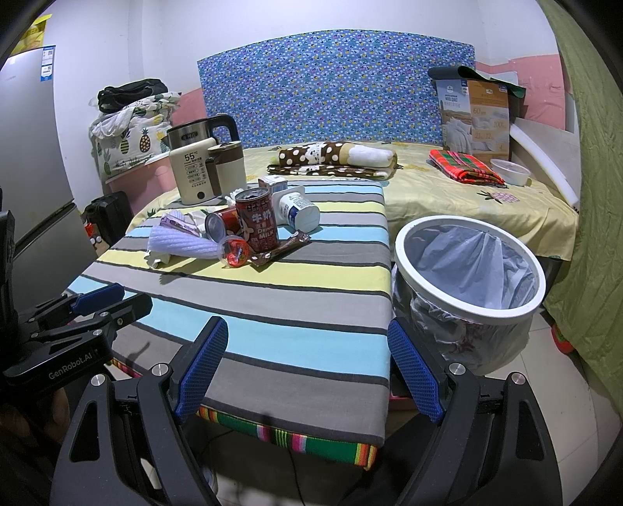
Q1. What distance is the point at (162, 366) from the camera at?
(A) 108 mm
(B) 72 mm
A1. B

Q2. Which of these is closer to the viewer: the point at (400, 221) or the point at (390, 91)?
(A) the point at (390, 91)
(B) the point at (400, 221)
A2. B

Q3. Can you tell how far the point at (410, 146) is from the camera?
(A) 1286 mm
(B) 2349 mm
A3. A

